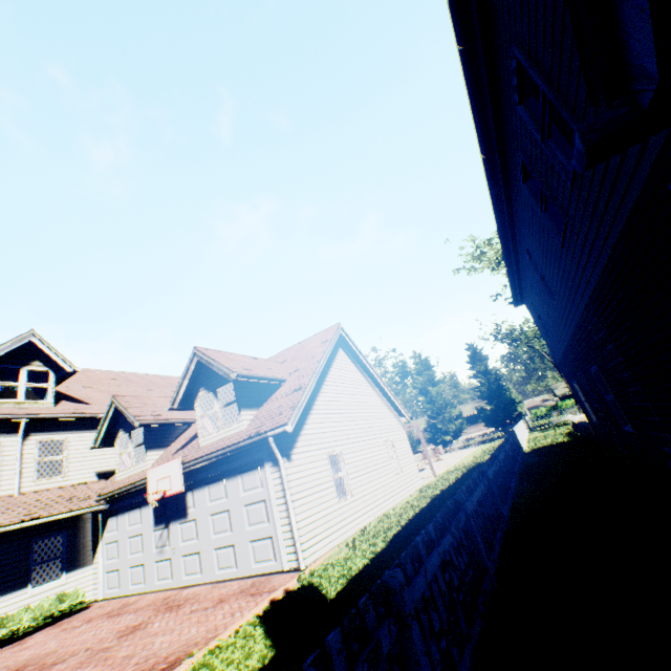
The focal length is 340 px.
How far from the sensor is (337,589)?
6121 millimetres

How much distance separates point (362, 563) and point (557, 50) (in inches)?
338

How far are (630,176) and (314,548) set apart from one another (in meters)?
9.63

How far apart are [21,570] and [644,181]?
18031mm

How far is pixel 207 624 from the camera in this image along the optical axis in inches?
267

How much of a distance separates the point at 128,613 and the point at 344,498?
6727 millimetres

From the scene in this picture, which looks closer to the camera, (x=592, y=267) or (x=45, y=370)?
(x=592, y=267)

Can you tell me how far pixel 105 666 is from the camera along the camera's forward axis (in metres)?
6.23

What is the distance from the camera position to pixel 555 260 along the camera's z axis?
275 inches

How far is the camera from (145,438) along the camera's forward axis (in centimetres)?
1290

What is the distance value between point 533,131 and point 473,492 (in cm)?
562

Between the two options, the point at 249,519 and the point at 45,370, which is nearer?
the point at 249,519

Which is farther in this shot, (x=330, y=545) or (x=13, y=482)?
(x=13, y=482)

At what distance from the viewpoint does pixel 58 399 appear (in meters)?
14.8

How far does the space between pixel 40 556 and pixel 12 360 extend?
24.4 feet

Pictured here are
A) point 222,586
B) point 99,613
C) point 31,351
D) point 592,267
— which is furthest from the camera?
point 31,351

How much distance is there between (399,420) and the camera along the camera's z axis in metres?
18.0

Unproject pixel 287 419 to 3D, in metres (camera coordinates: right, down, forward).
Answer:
(-1.32, 2.33, 9.27)

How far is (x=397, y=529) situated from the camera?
844 cm

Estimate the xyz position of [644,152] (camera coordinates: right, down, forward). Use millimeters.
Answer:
(2527, -1497, 2746)

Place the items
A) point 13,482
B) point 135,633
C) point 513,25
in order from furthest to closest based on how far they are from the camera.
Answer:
point 13,482 > point 135,633 > point 513,25

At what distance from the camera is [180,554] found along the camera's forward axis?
1065cm

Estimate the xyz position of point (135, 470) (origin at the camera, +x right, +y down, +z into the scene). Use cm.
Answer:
(-765, 516, 1284)
